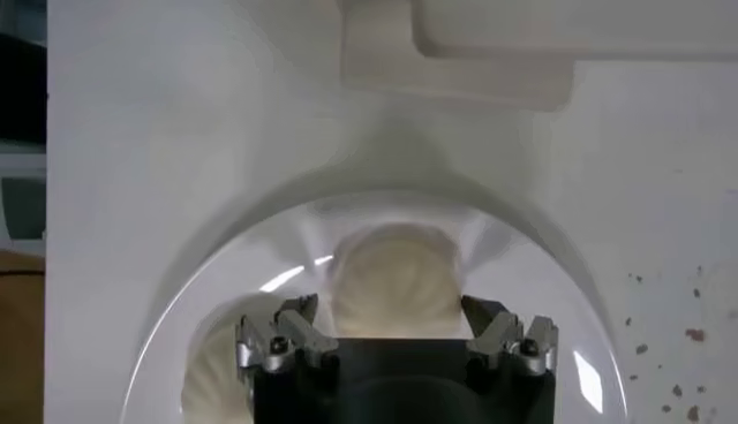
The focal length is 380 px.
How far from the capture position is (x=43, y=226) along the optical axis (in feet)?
2.431

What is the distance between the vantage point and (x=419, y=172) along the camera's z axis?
258 mm

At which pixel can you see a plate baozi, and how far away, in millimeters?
(398,279), 233 millimeters

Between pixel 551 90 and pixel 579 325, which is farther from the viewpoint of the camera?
pixel 551 90

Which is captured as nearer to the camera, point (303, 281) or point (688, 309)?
point (303, 281)

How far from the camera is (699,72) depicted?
269 millimetres

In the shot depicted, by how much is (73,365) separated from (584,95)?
39.1 cm

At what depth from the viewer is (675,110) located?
268mm

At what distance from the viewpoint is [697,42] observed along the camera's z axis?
26.9cm

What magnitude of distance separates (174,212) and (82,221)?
60mm

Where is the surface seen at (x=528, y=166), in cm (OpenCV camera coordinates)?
(10.8, -3.3, 26.2)

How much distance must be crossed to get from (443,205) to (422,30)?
124mm

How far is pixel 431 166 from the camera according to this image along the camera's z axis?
0.848 ft

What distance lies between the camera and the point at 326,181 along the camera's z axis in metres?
0.254

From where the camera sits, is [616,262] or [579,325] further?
[616,262]

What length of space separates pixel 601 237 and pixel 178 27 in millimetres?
324

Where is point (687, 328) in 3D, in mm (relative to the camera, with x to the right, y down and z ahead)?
(226, 83, 269)

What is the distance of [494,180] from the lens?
26.1 cm
